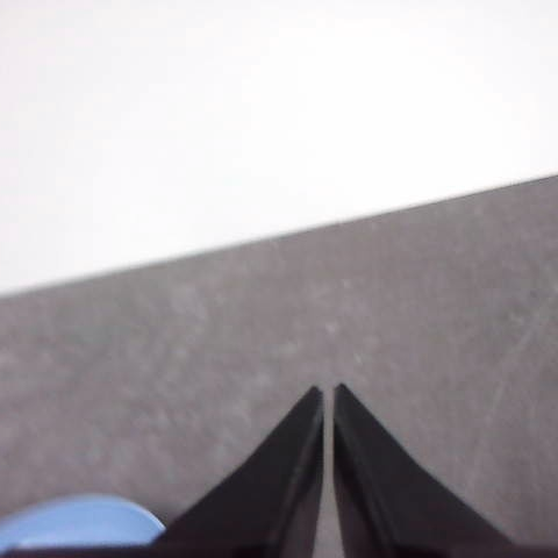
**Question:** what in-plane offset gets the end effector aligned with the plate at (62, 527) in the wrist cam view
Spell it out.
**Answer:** Left: seventeen centimetres / down: twenty centimetres

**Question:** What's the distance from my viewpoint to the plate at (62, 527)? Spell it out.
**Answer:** Thirty-four centimetres

